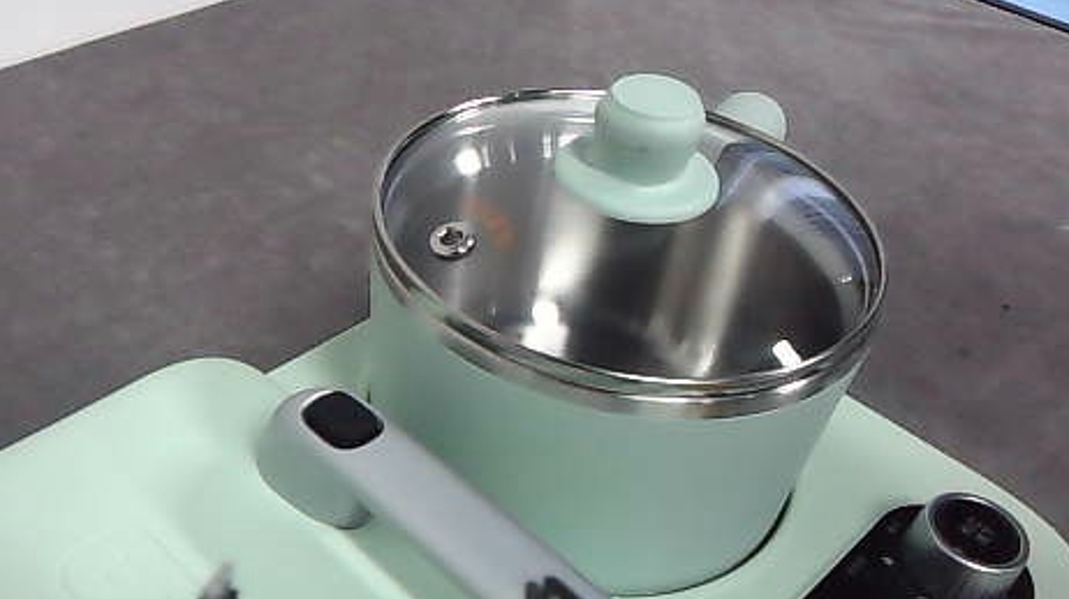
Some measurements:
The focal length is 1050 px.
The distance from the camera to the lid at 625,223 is 30.9 centimetres.
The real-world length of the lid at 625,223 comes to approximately 15.1 centimetres.
